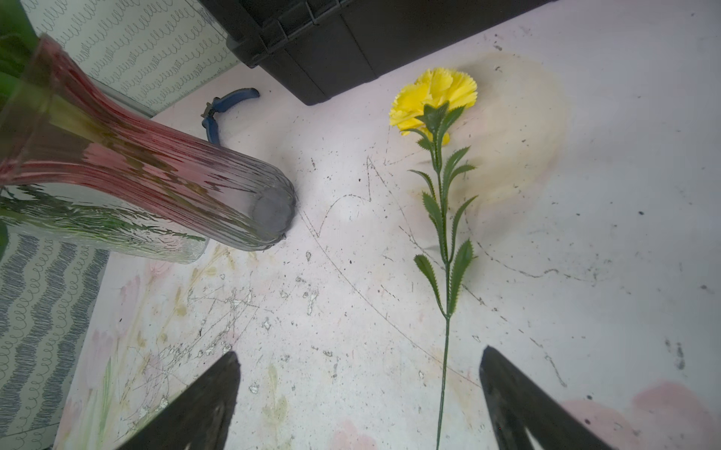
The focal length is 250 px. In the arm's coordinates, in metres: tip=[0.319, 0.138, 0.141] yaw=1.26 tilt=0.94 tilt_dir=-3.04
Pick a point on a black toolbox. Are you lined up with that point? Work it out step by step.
Black toolbox: pixel (326, 45)
Where the gripper would land if lowered vertically: (436, 344)
Gap right in the image ≈ -0.064 m
Gap up in the image ≈ 0.258 m
Image right, in the arm's axes = (cos(yaw), sin(yaw)) = (cos(1.26), sin(1.26)) = (0.306, 0.952)
Image up, in the arm's axes = (-sin(yaw), cos(yaw)) = (-0.952, 0.306)
Move = gap right × image right + gap up × image up = -0.064 × (0.306, 0.952) + 0.258 × (-0.952, 0.306) = (-0.265, 0.018) m
Goal = tip + move = (0.319, 0.138) + (-0.265, 0.018) = (0.054, 0.156) m
Length of the move = √((-0.265)² + 0.018²) = 0.266 m
Lined up (within 0.02 m)? 0.266 ≥ 0.02, so no
